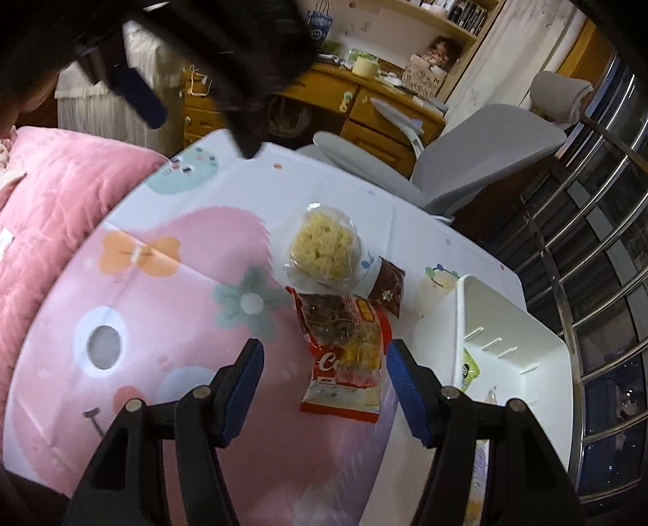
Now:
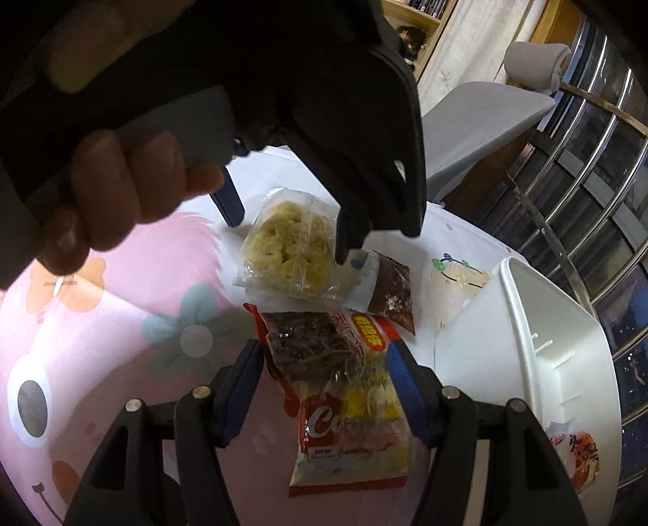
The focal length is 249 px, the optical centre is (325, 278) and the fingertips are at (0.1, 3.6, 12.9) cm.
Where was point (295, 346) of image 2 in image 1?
[318, 315]
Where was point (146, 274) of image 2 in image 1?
[214, 254]
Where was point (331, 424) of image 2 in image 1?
[334, 364]
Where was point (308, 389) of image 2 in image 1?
[323, 341]
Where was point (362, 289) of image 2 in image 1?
[366, 282]
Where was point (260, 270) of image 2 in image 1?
[300, 262]
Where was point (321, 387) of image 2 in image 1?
[331, 341]
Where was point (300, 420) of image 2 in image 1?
[315, 358]
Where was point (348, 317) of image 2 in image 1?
[353, 300]
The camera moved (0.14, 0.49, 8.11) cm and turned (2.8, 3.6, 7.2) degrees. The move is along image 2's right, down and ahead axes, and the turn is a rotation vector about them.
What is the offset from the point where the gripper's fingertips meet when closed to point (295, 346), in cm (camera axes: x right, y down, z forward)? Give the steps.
In image 1: (318, 315)
Lens distortion: too large to triangulate
Depth by eye ≈ 11.8 cm
Right of the camera = (x - centre x) × depth / focal length = (295 - 325) × 11.8 / 249 = -1.4 cm
Down from the camera = (y - centre y) × depth / focal length = (346 - 278) × 11.8 / 249 = 3.2 cm
From the fingertips = (right, down, depth) - fingertips = (-1.4, 3.2, 11.8) - (0.1, 3.6, 12.9) = (-1.5, -0.4, -1.1) cm
Between the fingers? yes
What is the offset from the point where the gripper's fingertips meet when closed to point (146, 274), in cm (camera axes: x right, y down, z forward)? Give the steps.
In image 1: (214, 254)
Lens distortion: too large to triangulate
Depth by eye ≈ 14.5 cm
Right of the camera ≈ -12.9 cm
Down from the camera ≈ -0.3 cm
From the fingertips = (right, down, depth) - fingertips = (-12.9, -0.3, 14.5) - (0.1, 3.6, 12.9) = (-13.0, -3.9, 1.6) cm
Between the fingers? no
